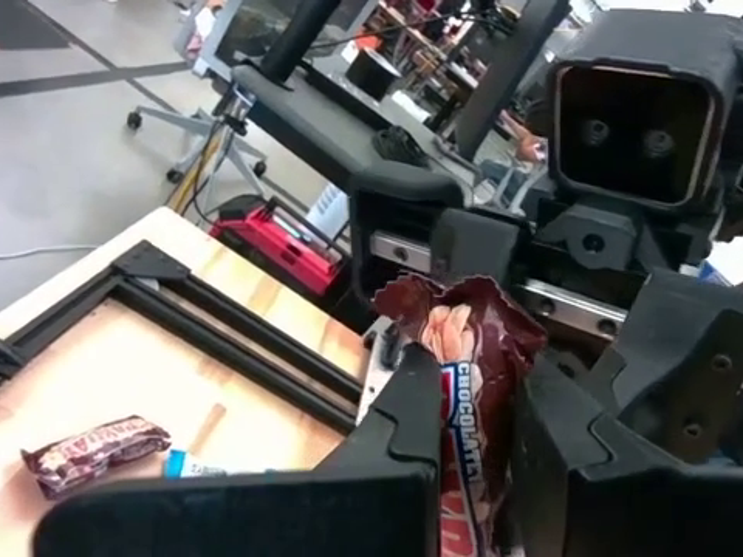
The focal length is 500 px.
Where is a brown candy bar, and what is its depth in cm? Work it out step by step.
Pixel: (75, 458)
Opposite edges: (90, 430), (104, 473)
Span in the image = √((104 - 90)² + (473 - 430)²) = 45 px
Physical span ≈ 3.3 cm
Depth = focal length · physical span / span in the image = 500 · 3.3 / 45 = 36.7 cm
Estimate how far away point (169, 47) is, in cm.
312.0
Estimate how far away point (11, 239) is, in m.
1.439
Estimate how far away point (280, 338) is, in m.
0.580
